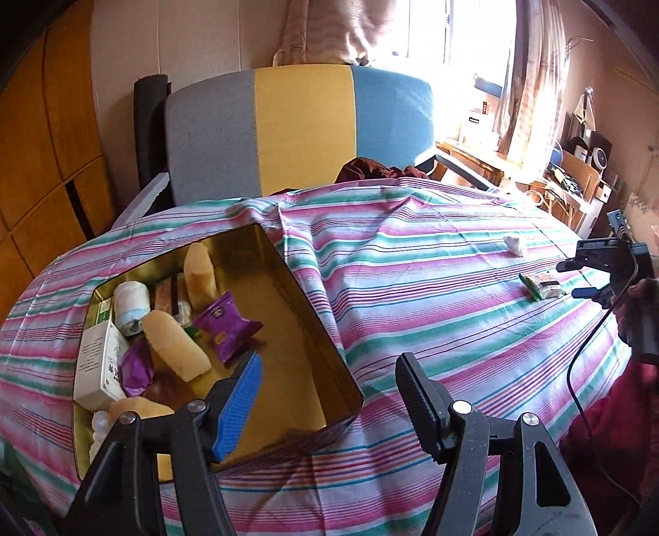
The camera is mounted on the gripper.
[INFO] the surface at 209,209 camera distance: 46 cm.
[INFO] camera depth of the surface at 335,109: 77 cm.
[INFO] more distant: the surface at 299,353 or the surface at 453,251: The surface at 453,251.
